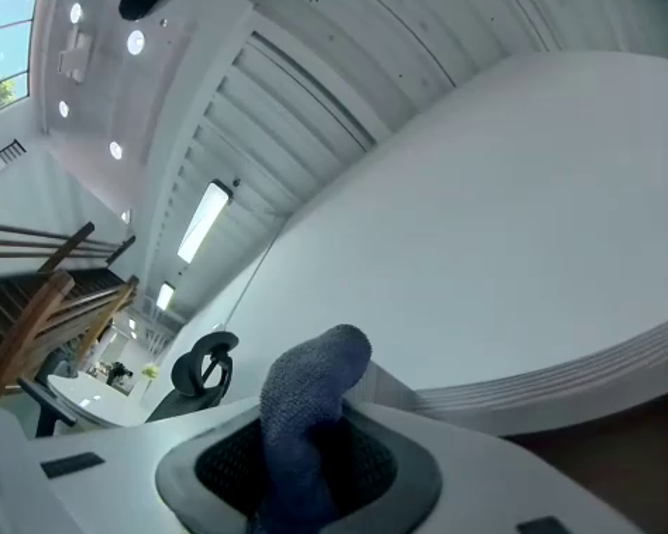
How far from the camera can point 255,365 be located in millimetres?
510

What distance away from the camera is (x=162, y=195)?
174.7cm

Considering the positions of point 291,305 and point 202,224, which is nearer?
point 291,305

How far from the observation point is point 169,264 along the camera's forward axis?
255.1 centimetres

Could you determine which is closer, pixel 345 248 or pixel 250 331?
pixel 345 248

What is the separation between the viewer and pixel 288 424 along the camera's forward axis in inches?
2.66

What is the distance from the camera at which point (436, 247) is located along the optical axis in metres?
0.36

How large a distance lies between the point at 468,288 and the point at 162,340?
601.9cm

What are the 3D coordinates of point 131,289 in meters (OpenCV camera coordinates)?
(-3.453, 0.289, 2.696)

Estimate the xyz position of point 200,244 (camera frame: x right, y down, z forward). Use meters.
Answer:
(-1.244, -0.242, 1.784)

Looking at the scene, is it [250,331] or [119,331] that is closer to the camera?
[250,331]

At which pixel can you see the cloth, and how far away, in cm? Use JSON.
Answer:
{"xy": [303, 406], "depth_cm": 7.0}

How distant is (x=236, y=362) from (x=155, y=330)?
527.7 centimetres

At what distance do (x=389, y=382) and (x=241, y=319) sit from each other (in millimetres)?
863

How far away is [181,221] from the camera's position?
2.04m

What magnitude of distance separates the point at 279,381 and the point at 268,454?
0.03m

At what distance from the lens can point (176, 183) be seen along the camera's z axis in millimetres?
1736

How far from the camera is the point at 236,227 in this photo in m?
2.02
